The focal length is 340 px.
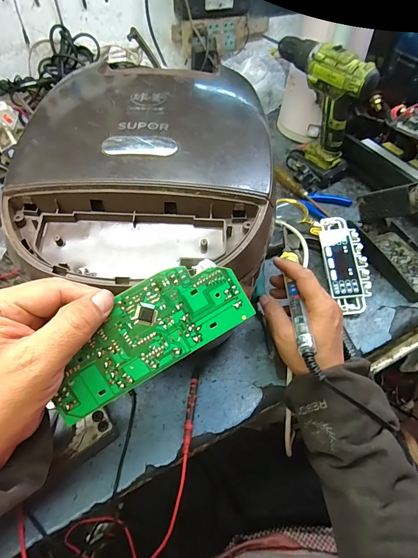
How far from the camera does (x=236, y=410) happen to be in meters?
0.410

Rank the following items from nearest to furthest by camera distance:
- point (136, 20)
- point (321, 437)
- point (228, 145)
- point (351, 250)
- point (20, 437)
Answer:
point (20, 437) → point (228, 145) → point (321, 437) → point (351, 250) → point (136, 20)

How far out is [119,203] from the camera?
0.291m

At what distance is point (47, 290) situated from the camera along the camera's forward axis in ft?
0.748

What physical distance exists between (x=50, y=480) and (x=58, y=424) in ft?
0.201

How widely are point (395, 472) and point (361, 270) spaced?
0.894 feet

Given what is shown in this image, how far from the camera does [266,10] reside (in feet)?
3.048

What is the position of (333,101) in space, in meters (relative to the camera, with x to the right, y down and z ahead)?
(0.215, -0.307, 0.596)

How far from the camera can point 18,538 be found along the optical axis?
331mm

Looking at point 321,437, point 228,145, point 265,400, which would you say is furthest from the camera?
point 265,400

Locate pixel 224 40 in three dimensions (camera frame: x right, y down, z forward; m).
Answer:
(0.036, -0.573, 0.829)

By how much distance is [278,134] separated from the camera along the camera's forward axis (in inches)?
32.37

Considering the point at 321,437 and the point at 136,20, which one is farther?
the point at 136,20

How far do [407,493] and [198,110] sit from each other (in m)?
0.426

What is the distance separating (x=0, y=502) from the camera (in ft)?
0.657

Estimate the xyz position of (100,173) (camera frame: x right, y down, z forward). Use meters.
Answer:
(-0.090, -0.087, 0.285)

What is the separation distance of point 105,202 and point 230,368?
265 millimetres

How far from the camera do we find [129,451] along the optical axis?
38.1 cm

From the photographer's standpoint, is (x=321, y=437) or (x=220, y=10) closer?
(x=321, y=437)

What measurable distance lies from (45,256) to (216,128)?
7.55 inches

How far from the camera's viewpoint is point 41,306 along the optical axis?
224 mm

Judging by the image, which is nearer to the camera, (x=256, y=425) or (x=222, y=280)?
(x=222, y=280)

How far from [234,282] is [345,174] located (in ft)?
1.886
